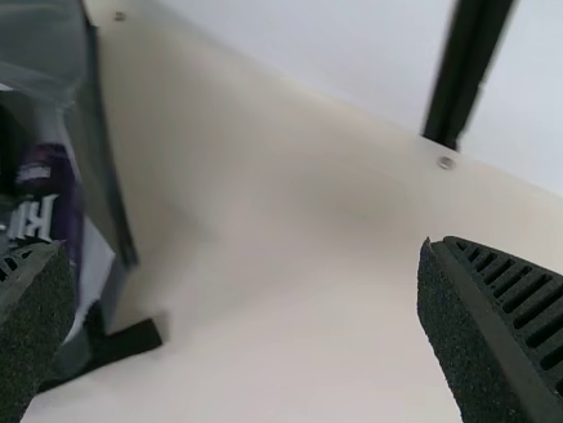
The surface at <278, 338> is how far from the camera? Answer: Roughly 421 mm from the viewpoint.
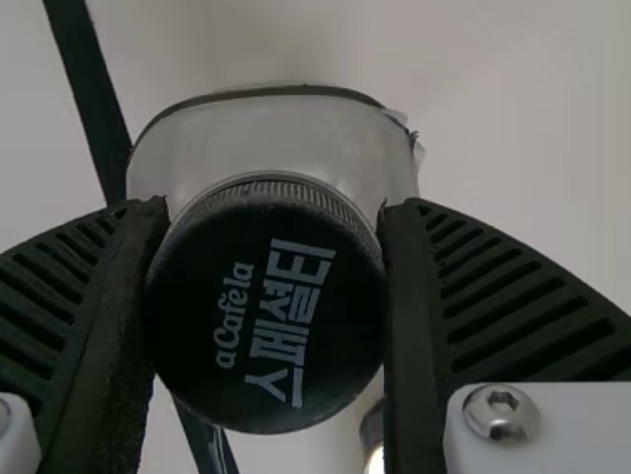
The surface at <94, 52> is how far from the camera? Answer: Roughly 293 mm from the viewpoint.
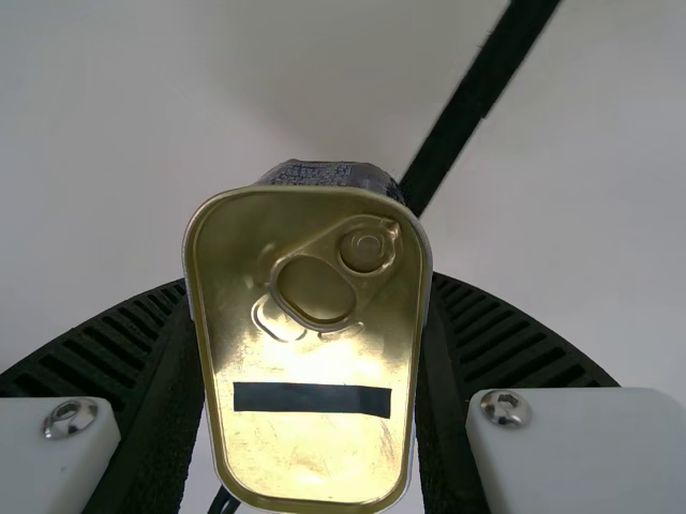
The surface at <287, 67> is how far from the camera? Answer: Roughly 198 mm from the viewpoint.
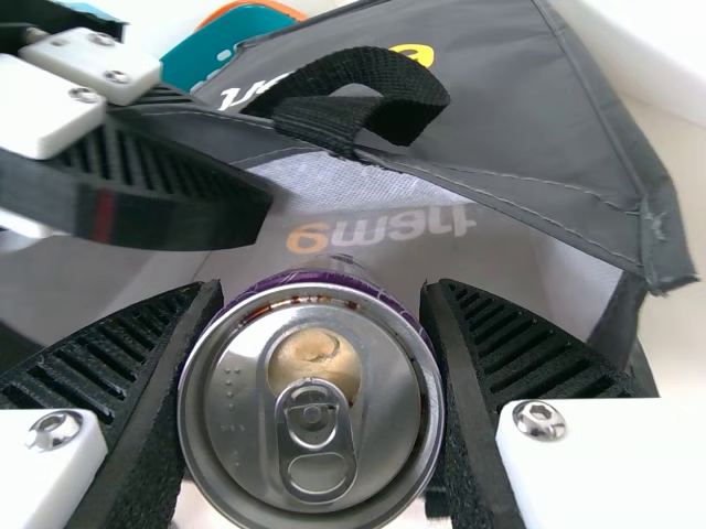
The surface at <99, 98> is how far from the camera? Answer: Roughly 136 mm from the viewpoint.
